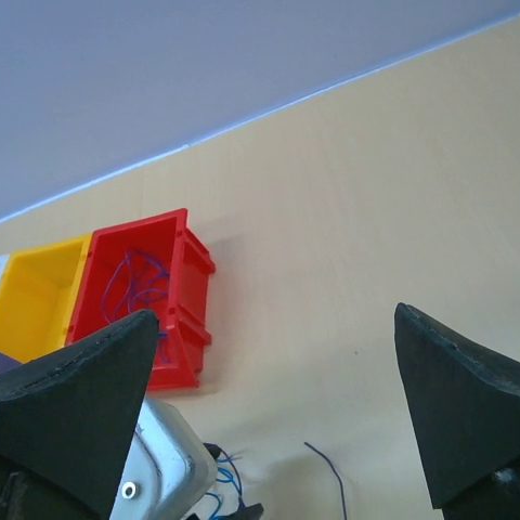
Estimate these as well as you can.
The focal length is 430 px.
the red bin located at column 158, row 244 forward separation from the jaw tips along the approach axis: 0.249 m.
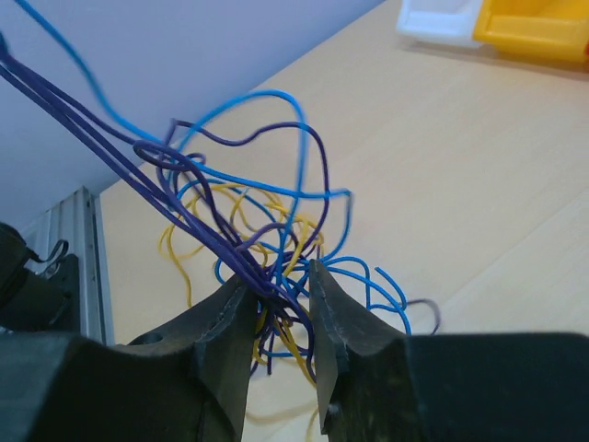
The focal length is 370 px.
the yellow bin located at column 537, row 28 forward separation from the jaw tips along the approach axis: 0.299 m.
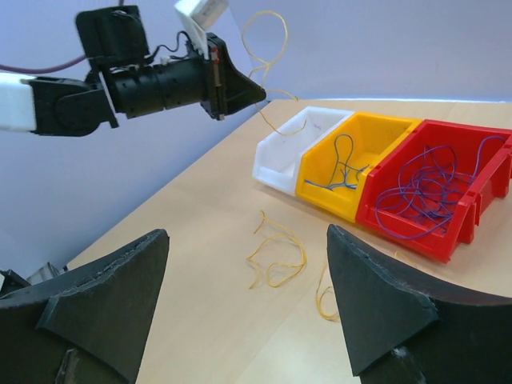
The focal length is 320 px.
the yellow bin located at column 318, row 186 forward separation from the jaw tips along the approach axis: 0.232 m.
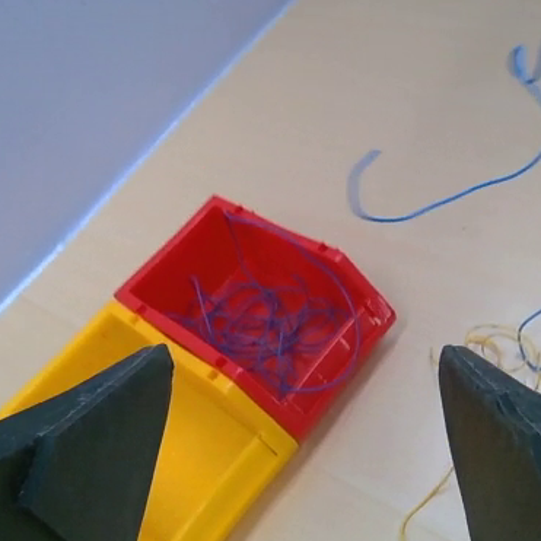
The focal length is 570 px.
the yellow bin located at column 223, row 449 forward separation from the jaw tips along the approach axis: 0.098 m.
